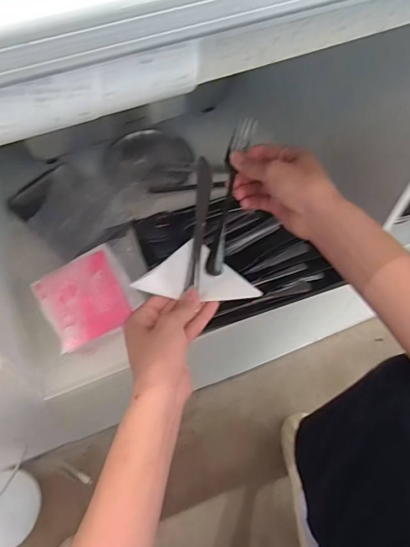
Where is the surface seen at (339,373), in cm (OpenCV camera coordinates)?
(30.9, 22.9, 91.7)

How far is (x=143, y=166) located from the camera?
0.70 metres

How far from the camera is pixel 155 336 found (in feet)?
1.31

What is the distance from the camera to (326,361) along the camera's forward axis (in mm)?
917

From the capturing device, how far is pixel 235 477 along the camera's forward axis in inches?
32.17

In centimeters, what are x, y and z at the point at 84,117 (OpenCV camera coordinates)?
(-6.3, -8.1, 20.8)

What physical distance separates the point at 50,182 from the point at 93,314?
0.35m

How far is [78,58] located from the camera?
0.18 m

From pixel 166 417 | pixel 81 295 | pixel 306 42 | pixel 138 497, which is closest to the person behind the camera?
pixel 306 42

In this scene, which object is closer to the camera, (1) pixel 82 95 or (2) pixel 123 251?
(1) pixel 82 95

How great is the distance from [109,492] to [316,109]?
61.3 centimetres

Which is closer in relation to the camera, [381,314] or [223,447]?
[381,314]

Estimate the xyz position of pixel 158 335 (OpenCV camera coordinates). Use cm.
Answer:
(-4.7, 6.2, 39.9)

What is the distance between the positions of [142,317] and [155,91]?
0.26 meters

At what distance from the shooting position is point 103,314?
1.670 feet

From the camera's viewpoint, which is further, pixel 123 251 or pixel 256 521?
pixel 256 521

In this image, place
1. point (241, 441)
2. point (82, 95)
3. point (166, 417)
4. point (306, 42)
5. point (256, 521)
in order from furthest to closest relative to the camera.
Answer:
point (241, 441), point (256, 521), point (166, 417), point (306, 42), point (82, 95)

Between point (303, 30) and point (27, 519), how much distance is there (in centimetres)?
85.5

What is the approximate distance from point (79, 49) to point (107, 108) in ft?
0.11

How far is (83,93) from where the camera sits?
0.19 m

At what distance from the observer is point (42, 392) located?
555mm

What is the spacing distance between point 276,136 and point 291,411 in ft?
1.91

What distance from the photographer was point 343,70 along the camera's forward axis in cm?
57.9
